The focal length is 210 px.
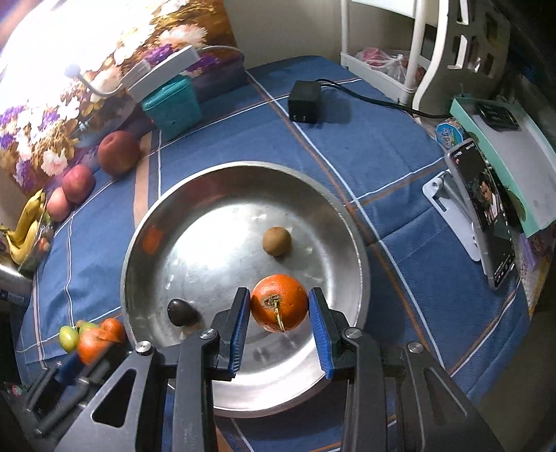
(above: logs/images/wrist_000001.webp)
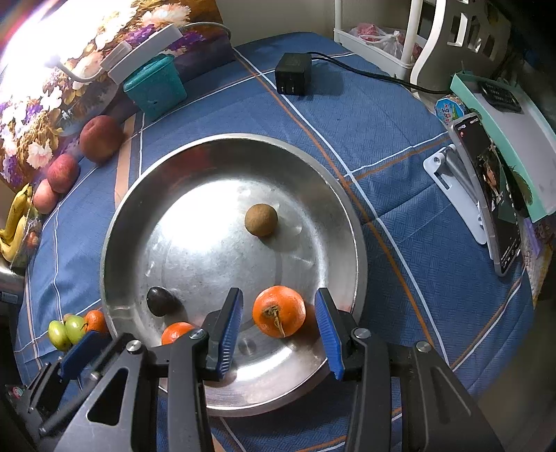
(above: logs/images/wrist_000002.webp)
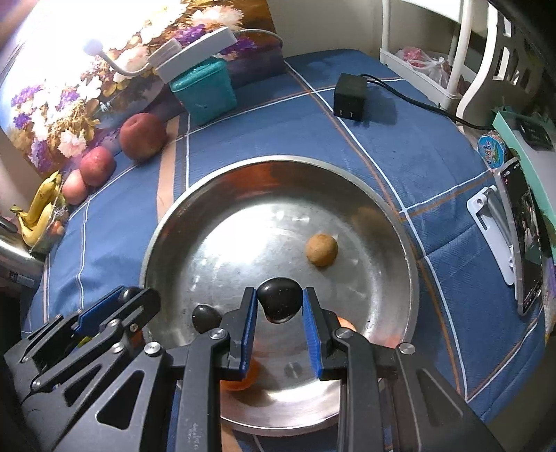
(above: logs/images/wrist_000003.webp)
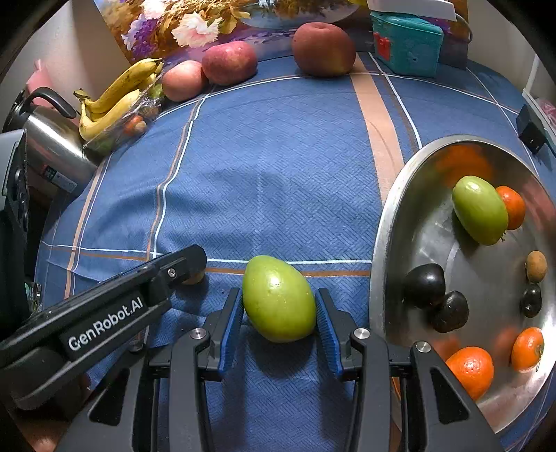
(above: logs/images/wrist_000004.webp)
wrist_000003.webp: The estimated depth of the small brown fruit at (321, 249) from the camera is 0.156 m.
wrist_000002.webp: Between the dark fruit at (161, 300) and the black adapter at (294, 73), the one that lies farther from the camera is the black adapter.
